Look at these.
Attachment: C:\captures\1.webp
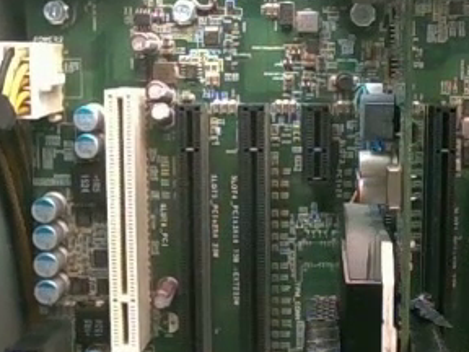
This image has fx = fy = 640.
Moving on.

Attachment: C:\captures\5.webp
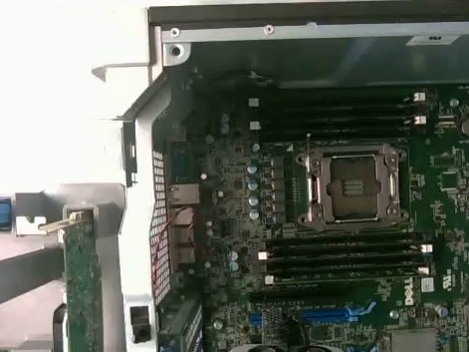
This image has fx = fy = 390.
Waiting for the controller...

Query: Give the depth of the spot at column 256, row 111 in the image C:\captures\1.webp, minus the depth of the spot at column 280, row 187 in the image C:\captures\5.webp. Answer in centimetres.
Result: -14.0
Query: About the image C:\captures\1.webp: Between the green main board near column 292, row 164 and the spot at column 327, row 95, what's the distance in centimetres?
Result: 2.6
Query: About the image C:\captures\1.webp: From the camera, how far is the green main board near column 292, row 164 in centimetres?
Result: 21.5
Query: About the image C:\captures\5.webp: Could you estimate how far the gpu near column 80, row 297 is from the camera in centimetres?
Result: 31.5
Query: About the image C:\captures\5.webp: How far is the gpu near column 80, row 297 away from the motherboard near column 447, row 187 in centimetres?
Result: 33.4
